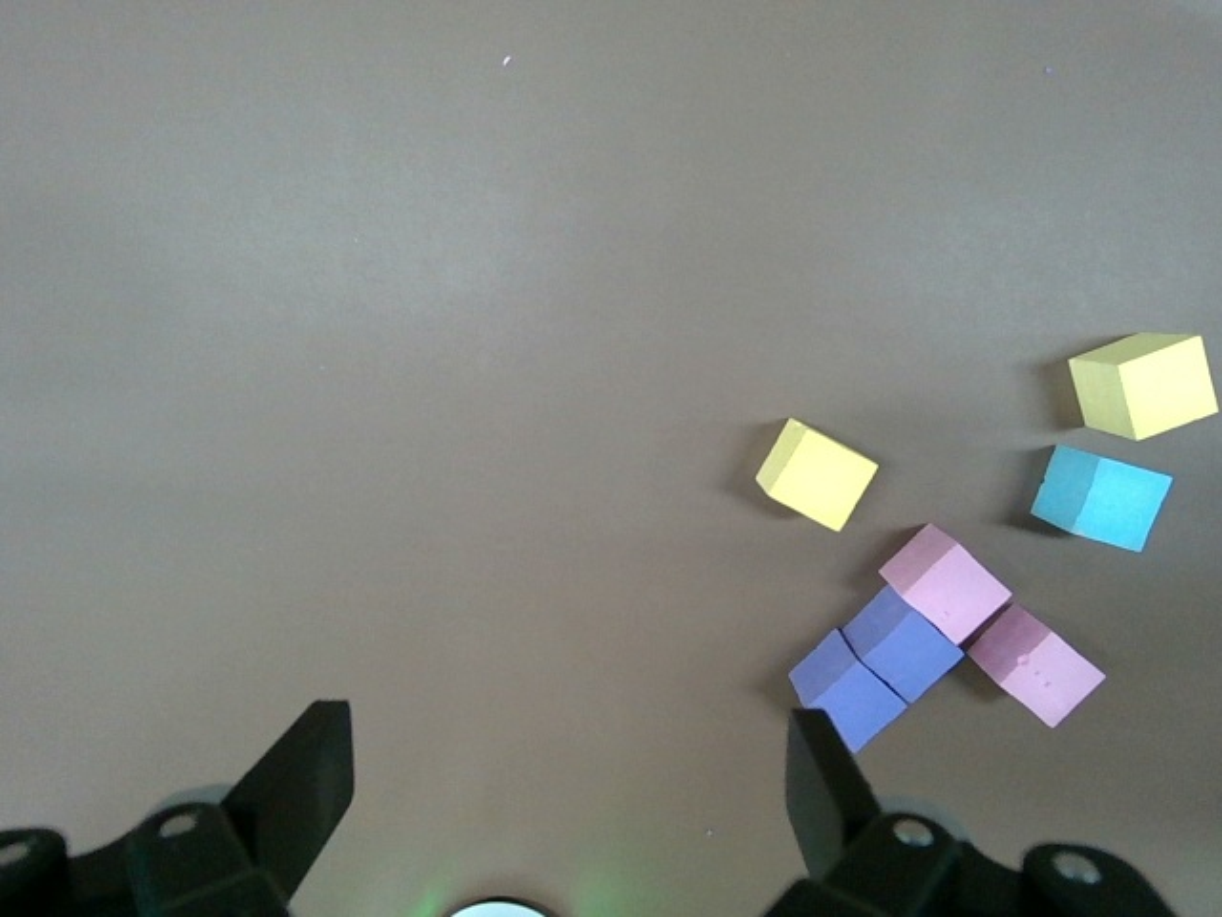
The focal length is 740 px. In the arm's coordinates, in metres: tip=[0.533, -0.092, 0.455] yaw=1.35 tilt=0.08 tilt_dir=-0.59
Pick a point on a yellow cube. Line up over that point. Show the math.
Yellow cube: at (816, 476)
Spot straight below the gripper: (621, 449)
Offset right in the picture ≈ 0.148 m
Offset up in the picture ≈ -0.014 m
Picture right, in the arm's axes = (cos(yaw), sin(yaw)) = (cos(1.35), sin(1.35)) = (0.219, 0.976)
Picture up, in the arm's axes = (-sin(yaw), cos(yaw)) = (-0.976, 0.219)
Move = offset right × picture right + offset up × picture up = 0.148 × (0.219, 0.976) + (-0.014) × (-0.976, 0.219) = (0.046, 0.141) m
New position = tip + move = (0.533, -0.092) + (0.046, 0.141) = (0.579, 0.049) m
Length of the move = √(0.046² + 0.141²) = 0.148 m
Lined up before moving (within 0.02 m)? 0.148 ≥ 0.02, so no
